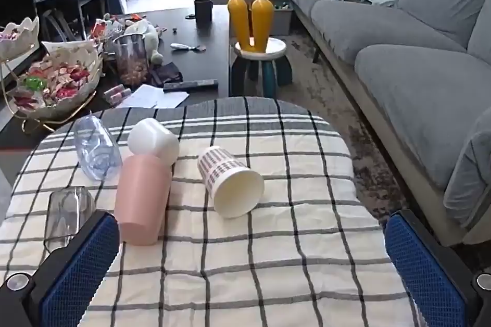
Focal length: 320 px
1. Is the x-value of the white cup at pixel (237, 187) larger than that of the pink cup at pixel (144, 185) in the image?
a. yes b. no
a. yes
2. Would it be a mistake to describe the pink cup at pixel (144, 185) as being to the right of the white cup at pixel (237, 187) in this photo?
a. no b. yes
b. yes
